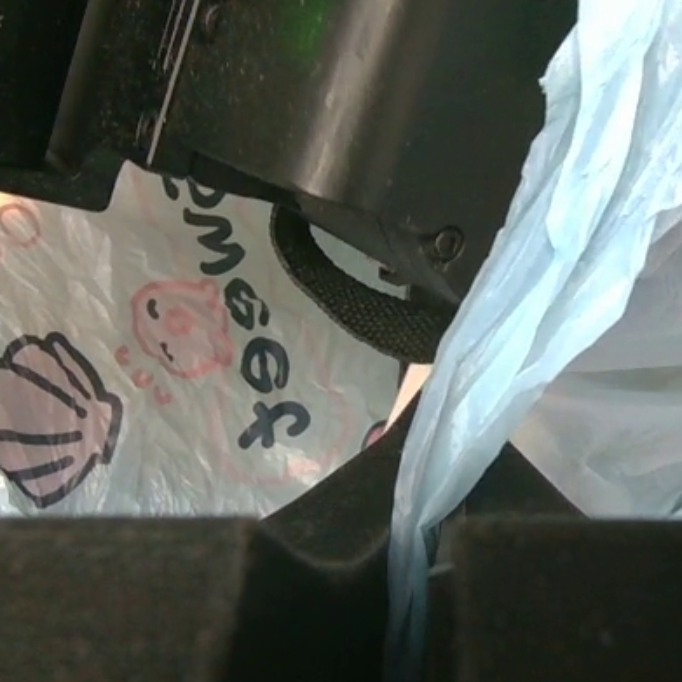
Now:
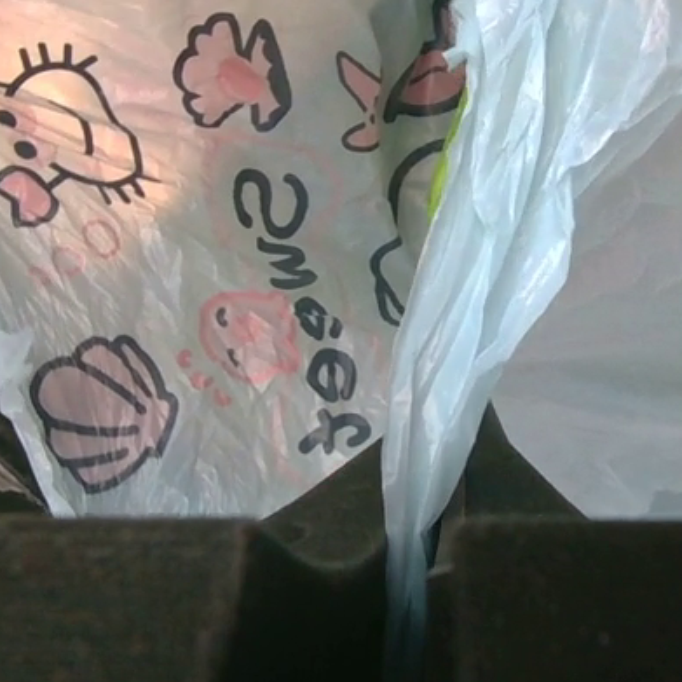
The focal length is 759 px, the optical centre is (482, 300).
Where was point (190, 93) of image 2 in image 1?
hidden
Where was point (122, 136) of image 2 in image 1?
hidden
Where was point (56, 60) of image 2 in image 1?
out of view
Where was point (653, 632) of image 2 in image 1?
on the gripper
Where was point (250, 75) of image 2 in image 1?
hidden
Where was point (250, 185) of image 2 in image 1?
hidden
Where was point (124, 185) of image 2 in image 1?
hidden
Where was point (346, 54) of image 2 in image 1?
hidden
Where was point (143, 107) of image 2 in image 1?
hidden
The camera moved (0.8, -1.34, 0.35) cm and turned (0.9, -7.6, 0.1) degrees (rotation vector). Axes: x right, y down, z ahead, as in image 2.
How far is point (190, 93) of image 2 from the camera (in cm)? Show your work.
Same point in image 1: hidden, so can't triangulate
Estimated depth ~ 28.5 cm
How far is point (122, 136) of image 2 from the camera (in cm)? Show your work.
Same point in image 1: hidden, so can't triangulate
Estimated depth ~ 27.3 cm
